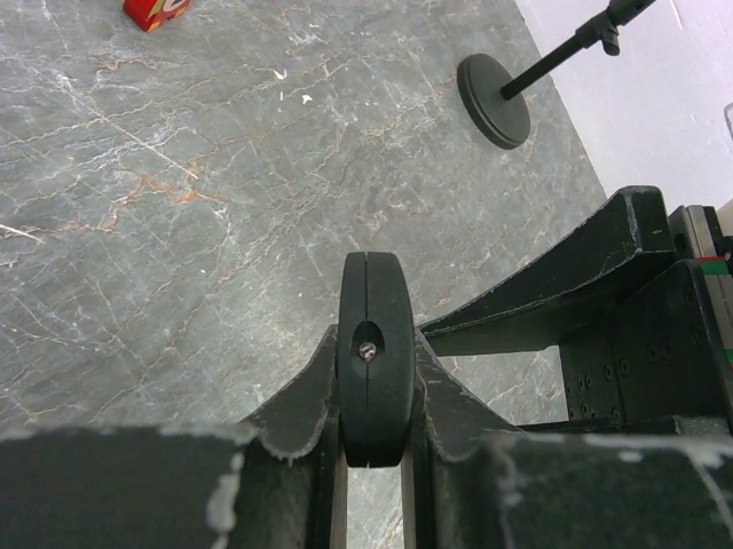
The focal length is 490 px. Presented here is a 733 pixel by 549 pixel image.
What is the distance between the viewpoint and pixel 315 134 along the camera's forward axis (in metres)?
0.366

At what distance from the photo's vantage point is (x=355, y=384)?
82mm

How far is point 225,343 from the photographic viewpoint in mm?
272

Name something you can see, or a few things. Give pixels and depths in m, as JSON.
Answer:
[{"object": "table", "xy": [96, 205], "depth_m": 0.250}, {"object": "slim matte black remote control", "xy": [373, 297], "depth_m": 0.087}]

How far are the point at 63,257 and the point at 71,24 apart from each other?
0.440 ft

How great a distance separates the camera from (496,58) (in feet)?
2.014

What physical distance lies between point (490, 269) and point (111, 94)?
332mm

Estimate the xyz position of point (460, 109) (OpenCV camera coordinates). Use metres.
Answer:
(0.100, -0.175, 0.517)

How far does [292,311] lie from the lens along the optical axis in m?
0.306

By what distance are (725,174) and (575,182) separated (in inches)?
8.07

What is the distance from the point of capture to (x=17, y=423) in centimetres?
20.5

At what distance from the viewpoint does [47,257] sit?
0.230m

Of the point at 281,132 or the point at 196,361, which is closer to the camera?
the point at 196,361

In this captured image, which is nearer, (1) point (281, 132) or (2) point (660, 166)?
(1) point (281, 132)

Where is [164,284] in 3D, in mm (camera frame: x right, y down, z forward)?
(-105, 5, 260)

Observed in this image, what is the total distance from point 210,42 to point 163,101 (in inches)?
2.55

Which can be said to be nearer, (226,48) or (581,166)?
(226,48)

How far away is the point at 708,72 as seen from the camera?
625mm
